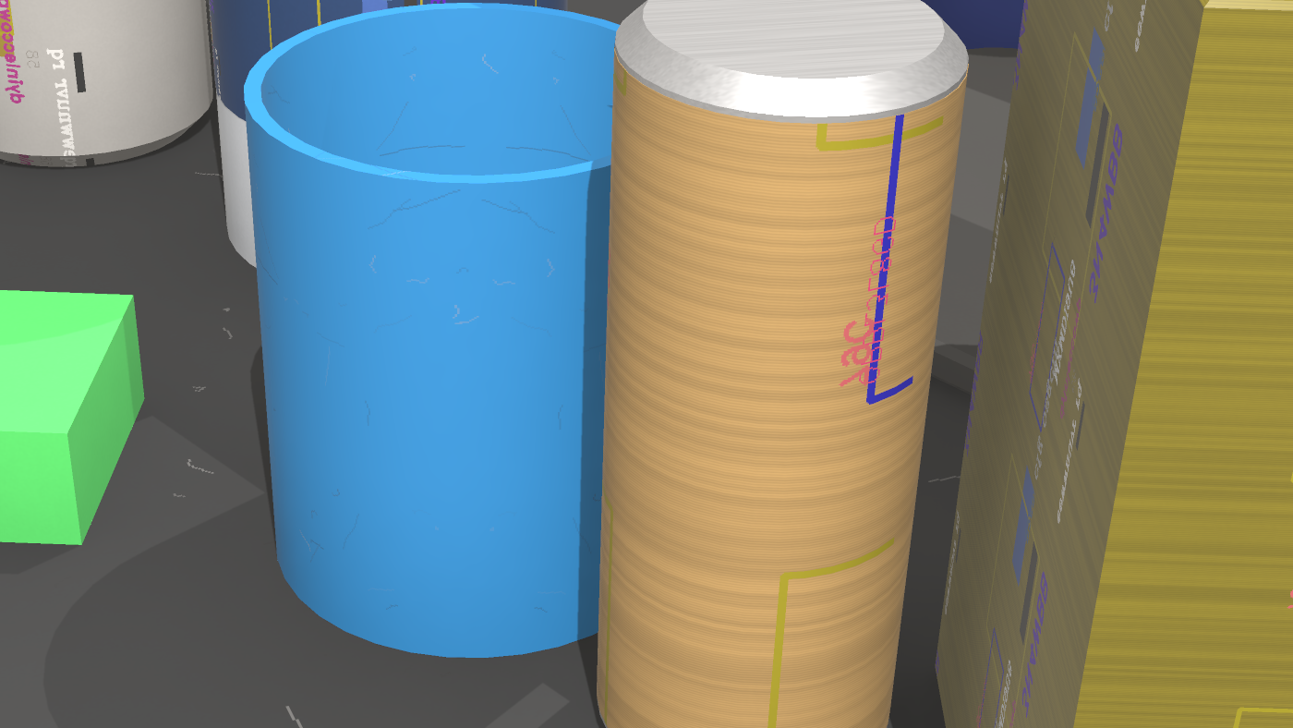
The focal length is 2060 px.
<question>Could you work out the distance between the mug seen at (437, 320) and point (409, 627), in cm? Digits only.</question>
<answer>6.7</answer>
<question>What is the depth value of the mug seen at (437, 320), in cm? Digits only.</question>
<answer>34.9</answer>
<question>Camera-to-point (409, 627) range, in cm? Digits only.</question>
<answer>38.4</answer>
